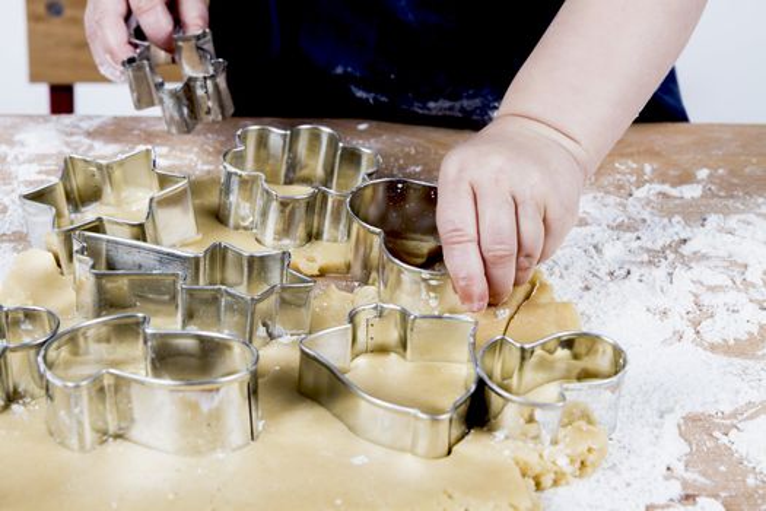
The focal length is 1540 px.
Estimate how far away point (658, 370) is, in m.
0.49
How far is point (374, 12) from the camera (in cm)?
63.1
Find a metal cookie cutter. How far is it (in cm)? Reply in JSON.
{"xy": [191, 288], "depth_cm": 47.6}
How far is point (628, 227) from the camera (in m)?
0.57
